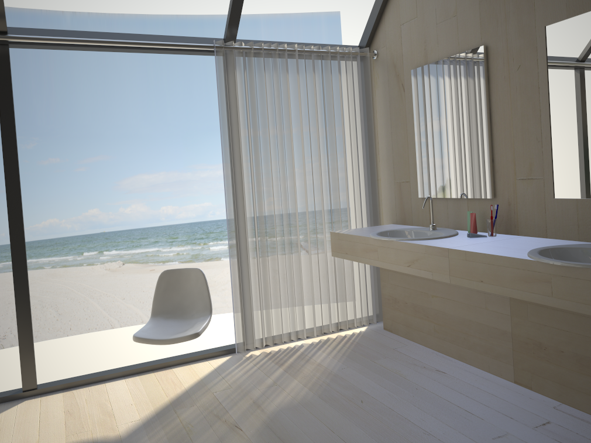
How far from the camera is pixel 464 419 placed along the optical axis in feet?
8.08

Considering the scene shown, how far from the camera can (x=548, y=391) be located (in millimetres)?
2623

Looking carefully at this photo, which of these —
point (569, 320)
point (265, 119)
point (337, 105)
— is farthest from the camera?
point (337, 105)

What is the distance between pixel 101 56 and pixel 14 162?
1080 centimetres

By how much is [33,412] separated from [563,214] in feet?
9.74

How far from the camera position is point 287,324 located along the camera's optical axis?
365 cm

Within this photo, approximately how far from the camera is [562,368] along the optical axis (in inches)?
99.9

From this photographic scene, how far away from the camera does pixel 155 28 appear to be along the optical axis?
1294 cm

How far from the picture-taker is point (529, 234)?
2.78 m

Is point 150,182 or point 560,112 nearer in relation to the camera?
point 560,112

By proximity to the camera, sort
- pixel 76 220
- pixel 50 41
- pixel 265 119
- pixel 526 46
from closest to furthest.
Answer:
pixel 526 46 < pixel 50 41 < pixel 265 119 < pixel 76 220

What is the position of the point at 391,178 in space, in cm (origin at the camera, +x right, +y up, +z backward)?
(71, 32, -384)

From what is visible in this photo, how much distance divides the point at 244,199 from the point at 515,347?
72.2 inches

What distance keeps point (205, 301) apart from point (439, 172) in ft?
5.50

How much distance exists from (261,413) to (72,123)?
38.1ft

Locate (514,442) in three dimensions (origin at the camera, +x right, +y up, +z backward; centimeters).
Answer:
(93, -93, -225)

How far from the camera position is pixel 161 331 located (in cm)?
288

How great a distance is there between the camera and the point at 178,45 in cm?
321

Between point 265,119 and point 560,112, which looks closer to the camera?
point 560,112

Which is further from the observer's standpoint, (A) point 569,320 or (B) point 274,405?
(B) point 274,405

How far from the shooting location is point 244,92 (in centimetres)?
342

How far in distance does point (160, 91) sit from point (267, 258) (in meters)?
10.7

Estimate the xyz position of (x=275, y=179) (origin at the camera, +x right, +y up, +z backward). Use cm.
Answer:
(-14, 29, -357)
